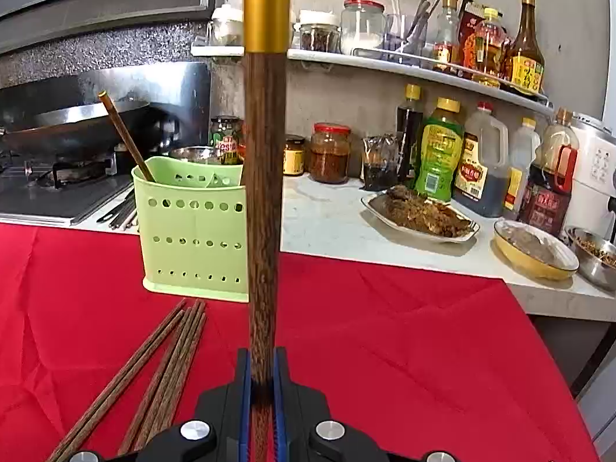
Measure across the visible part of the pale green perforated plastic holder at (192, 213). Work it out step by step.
Real size ≈ 15.6 cm
Edge pixels: (188, 162), (191, 296)
Size in the image = √((191 - 188)² + (296 - 162)²) = 134 px
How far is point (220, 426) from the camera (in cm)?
7.7
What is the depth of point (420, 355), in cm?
32.6
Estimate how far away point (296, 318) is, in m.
0.369
